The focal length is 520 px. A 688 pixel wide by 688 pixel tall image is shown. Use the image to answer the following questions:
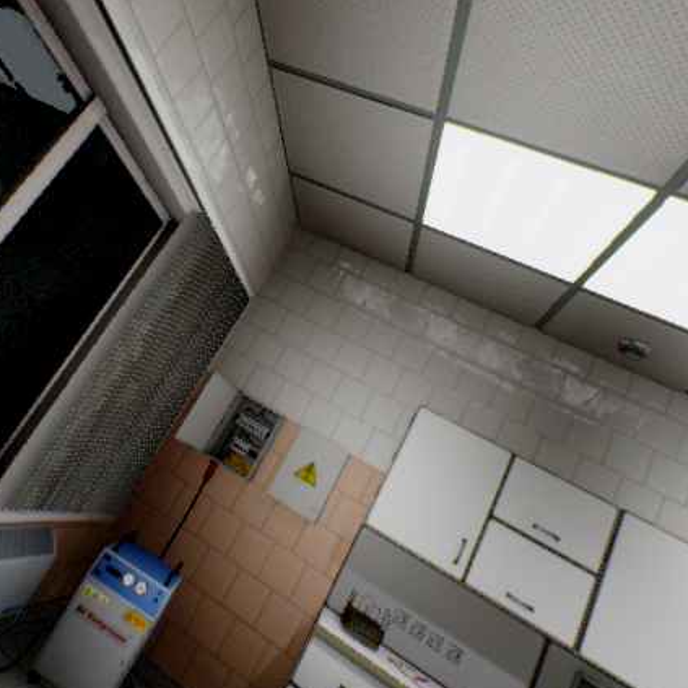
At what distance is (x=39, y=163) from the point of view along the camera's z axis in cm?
178

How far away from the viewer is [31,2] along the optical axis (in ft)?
4.81

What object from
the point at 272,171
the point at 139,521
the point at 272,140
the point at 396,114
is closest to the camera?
the point at 396,114

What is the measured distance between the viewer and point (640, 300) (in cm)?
314

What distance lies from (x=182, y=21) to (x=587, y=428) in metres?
3.51

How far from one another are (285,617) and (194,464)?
3.75 ft

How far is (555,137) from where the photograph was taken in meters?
2.31

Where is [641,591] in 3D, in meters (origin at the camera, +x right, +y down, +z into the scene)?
(1.55, 1.28, 3.19)

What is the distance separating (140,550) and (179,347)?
4.09 feet

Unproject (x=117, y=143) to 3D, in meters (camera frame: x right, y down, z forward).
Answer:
(-1.01, -0.90, 2.14)

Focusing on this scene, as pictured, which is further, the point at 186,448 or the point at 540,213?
the point at 186,448

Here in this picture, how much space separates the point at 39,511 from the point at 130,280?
4.09 ft

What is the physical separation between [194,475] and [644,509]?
2953 millimetres

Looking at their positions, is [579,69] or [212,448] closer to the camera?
[579,69]

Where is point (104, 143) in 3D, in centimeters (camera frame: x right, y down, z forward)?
(-105, -88, 209)

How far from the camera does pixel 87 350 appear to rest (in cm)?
259

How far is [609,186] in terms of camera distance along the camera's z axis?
2.45 metres

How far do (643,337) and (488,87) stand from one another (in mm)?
2031

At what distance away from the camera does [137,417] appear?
290cm

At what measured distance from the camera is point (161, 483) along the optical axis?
3762 mm

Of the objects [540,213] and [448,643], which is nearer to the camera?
[540,213]

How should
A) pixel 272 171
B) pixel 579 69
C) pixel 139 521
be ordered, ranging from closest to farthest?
pixel 579 69 → pixel 272 171 → pixel 139 521

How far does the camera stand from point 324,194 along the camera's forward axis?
3657 mm
